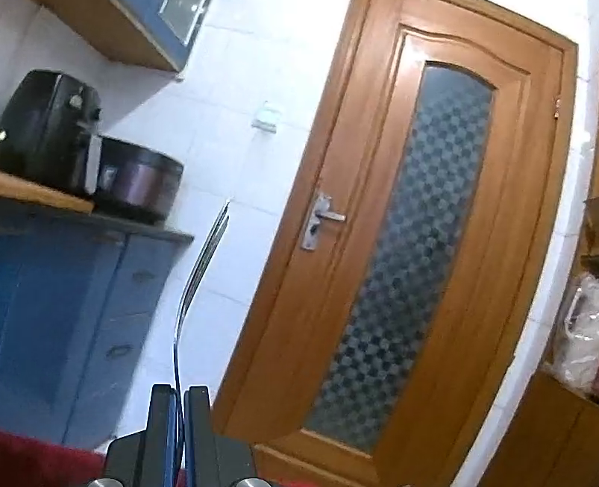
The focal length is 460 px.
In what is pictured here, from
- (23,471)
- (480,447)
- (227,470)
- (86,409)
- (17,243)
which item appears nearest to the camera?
(227,470)

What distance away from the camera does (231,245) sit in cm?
147.0

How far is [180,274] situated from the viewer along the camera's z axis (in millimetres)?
1469

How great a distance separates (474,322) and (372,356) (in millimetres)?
353

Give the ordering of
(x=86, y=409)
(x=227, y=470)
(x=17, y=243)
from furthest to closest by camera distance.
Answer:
(x=86, y=409), (x=17, y=243), (x=227, y=470)

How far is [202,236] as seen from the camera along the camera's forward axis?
1.476m

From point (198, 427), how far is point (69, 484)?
31.9cm

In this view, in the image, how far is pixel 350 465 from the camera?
139.8cm

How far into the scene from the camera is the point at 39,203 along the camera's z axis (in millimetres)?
674

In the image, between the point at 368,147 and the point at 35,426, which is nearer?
the point at 35,426

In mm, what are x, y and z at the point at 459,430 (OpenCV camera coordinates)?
(556, 588, 1373)

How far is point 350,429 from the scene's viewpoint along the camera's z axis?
4.665ft

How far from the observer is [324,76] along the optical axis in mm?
1478

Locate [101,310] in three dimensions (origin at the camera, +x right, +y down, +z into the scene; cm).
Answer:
(-48.9, 16.7, 106.5)

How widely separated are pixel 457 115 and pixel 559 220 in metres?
0.485

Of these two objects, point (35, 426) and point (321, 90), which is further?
point (321, 90)

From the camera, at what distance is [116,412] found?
1392 mm

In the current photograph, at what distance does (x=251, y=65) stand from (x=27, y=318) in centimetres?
111.4

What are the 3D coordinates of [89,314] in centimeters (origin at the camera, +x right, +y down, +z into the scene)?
(-49.7, 16.9, 101.1)

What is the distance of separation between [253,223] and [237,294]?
232 mm

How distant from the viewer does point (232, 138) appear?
148.7 cm

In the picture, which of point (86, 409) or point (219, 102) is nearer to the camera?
point (86, 409)

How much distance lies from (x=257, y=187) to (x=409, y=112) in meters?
0.563
